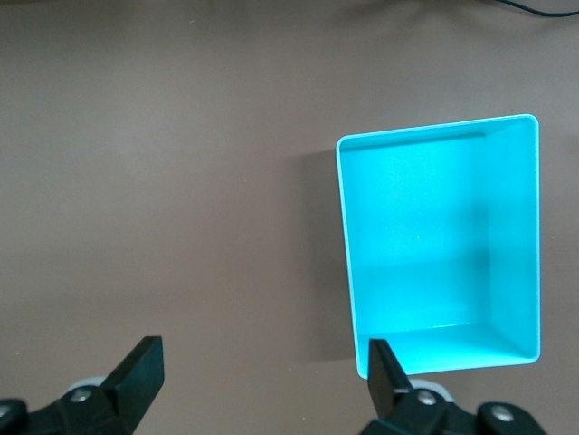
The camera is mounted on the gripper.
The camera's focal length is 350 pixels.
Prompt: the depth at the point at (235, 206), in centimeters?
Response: around 53.7 centimeters

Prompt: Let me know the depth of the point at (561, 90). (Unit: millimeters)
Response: around 500 millimeters

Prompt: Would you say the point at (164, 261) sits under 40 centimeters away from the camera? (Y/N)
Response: N

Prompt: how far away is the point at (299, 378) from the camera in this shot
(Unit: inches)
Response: around 22.8 inches

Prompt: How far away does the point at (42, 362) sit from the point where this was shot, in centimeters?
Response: around 58.6 centimeters

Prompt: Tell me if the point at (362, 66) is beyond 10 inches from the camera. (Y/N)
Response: Y

